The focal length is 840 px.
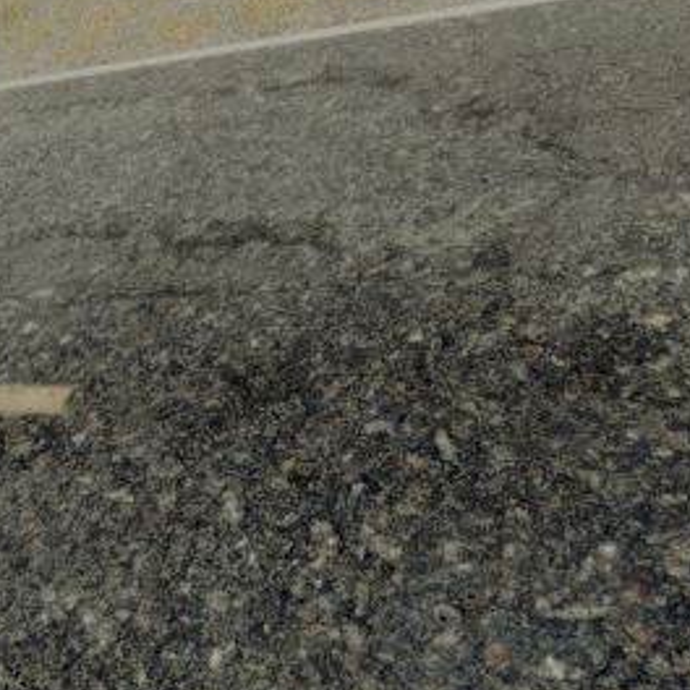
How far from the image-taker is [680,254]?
3.90 metres

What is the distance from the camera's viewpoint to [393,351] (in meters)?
3.94

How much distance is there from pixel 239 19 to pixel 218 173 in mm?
2508

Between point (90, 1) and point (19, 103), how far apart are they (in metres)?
2.29

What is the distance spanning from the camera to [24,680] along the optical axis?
3.35 metres

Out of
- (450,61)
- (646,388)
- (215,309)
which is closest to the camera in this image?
(646,388)

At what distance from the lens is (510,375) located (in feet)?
12.1

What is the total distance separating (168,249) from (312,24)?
2.91 metres

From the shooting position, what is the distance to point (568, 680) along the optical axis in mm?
2900

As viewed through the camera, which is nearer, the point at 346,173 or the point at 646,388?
the point at 646,388

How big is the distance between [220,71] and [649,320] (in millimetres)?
4024

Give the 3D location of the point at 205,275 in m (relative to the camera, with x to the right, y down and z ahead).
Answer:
(-0.80, -0.41, 4.64)

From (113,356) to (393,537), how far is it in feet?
6.16

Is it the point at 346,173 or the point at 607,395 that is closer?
the point at 607,395

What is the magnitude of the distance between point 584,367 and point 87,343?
2.57m

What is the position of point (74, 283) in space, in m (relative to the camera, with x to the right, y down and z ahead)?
(-1.65, -0.39, 4.90)

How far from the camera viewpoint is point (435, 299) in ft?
13.4

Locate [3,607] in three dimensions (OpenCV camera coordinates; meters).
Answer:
(-1.47, 1.11, 3.58)

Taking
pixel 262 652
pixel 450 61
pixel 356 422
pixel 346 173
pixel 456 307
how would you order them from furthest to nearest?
1. pixel 450 61
2. pixel 346 173
3. pixel 456 307
4. pixel 356 422
5. pixel 262 652

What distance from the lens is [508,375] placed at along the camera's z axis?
370 cm

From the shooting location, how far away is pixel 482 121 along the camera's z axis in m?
4.97

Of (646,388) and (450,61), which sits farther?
(450,61)

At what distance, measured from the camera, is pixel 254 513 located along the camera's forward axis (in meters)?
3.57
